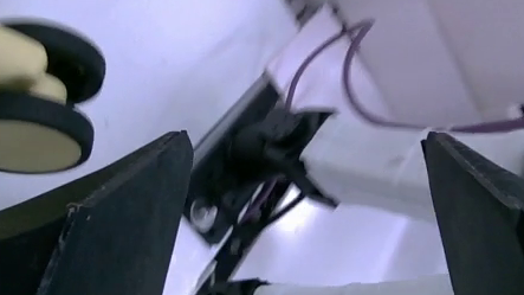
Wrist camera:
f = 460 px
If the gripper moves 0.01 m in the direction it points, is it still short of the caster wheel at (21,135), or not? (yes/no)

yes

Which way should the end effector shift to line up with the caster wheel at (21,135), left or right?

left

